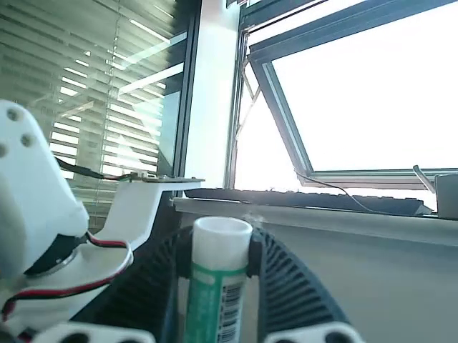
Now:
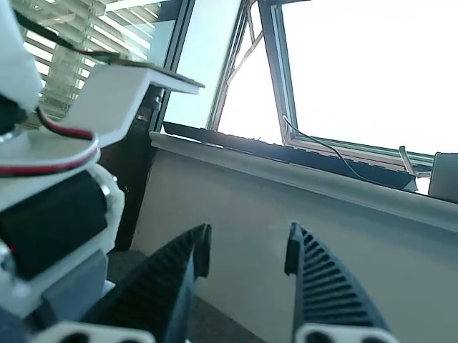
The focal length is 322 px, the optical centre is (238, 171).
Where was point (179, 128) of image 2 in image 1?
[198, 191]
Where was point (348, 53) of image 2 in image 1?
[343, 90]
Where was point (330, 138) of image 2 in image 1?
[345, 171]
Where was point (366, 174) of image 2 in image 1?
[375, 206]
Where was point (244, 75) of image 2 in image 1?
[250, 127]
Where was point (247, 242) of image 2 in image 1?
hidden
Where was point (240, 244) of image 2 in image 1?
hidden
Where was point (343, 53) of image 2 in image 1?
[338, 91]
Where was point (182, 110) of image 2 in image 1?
[198, 171]
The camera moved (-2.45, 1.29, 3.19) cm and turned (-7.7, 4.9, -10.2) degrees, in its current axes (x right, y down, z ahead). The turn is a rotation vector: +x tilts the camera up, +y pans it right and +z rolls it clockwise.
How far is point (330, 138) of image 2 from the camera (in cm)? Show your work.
In image 1: (345, 171)
Lens distortion: small
Without the rotation = (345, 171) rotated by (7.7, -4.9, 10.2) degrees = (318, 144)
Shift in x = 318 - 330 = -12 px
Pixels from centre = 318 - 238 = 80 px
Depth = (focal length × move right - pixels from centre × move ahead) / shift = (322 × (-2.45) - 80 × 3.19) / (-12) = (-788.9 - 255.2) / (-12) = -1044.1 / (-12) = 87.0 cm
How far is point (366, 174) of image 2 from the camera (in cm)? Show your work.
In image 1: (375, 206)
Lens distortion: small
Without the rotation = (375, 206) rotated by (7.7, -4.9, 10.2) degrees = (338, 183)
Shift in x = 338 - 366 = -28 px
Pixels from centre = 338 - 238 = 100 px
Depth = (focal length × move right - pixels from centre × move ahead) / shift = (322 × (-2.45) - 100 × 3.19) / (-28) = (-788.9 - 319) / (-28) = -1107.9 / (-28) = 39.6 cm
